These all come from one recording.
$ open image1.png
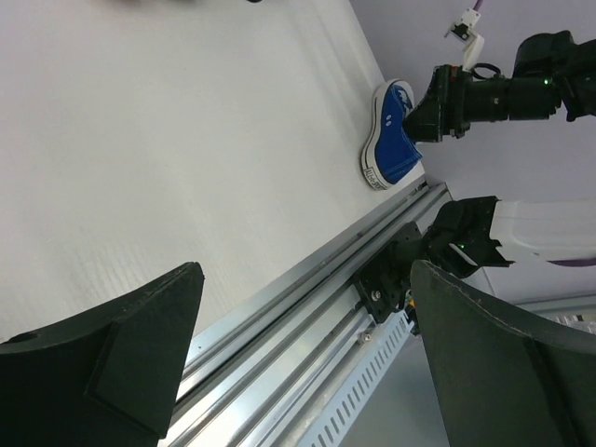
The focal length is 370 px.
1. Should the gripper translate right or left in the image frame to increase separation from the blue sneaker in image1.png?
left
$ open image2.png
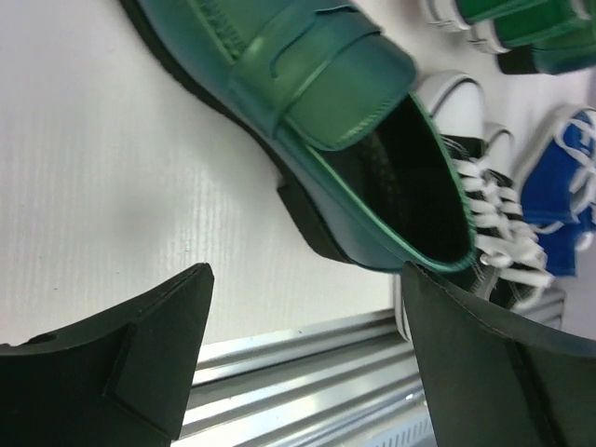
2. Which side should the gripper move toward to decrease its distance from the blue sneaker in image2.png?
right
